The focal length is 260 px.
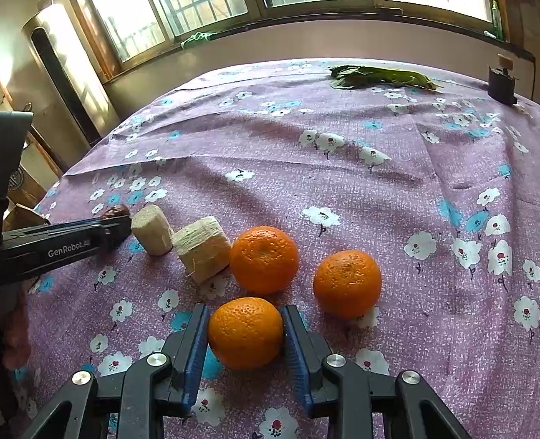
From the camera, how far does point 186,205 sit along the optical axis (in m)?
0.213

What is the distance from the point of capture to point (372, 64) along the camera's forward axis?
419 millimetres

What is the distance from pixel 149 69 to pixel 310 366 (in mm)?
1880

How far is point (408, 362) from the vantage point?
95 mm

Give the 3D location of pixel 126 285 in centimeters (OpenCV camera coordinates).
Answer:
(-10.6, 4.8, 16.5)

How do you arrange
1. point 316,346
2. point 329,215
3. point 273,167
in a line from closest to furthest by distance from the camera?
point 316,346 < point 329,215 < point 273,167

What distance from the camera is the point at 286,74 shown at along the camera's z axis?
46.1 cm

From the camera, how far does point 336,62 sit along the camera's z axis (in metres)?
0.462

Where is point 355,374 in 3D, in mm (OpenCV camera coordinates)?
(28, 47, 65)

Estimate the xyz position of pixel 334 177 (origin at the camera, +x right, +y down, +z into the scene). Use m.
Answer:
(0.050, -0.033, 0.195)

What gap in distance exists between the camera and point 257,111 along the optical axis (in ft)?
1.108

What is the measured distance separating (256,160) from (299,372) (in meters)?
0.187

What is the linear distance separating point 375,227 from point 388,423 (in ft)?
0.394

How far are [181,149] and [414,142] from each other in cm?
26.6

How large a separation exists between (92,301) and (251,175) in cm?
16.8

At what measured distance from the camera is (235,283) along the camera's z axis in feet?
0.481

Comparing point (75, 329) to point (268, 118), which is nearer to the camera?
point (75, 329)

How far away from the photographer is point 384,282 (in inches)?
5.07

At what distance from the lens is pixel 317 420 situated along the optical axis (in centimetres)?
8.7

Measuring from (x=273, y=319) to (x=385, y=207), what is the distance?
0.110 m

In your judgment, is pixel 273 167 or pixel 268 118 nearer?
pixel 273 167

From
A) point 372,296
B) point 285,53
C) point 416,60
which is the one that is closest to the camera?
point 372,296
